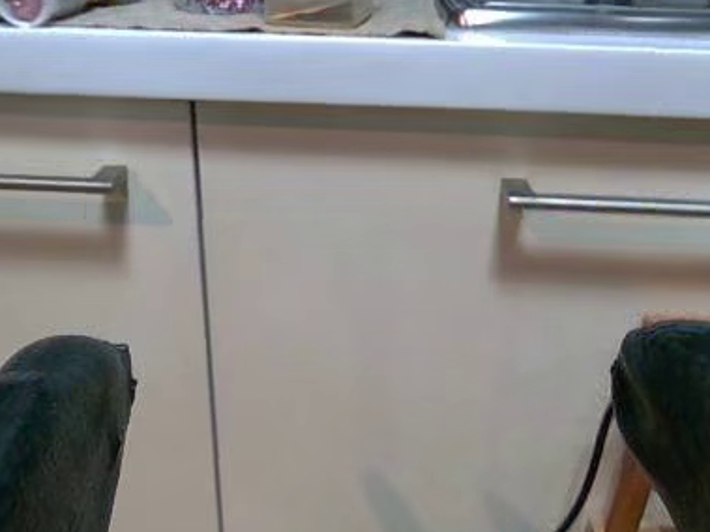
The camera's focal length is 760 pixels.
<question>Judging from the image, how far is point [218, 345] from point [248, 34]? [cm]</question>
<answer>20.7 centimetres</answer>
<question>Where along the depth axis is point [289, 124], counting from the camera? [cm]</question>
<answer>44.8 centimetres</answer>
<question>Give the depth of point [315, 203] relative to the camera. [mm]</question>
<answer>468 millimetres</answer>
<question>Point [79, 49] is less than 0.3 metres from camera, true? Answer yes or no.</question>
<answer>no</answer>
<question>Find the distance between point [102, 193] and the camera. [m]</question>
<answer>0.454 metres</answer>
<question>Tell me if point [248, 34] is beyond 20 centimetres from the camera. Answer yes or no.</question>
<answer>yes</answer>
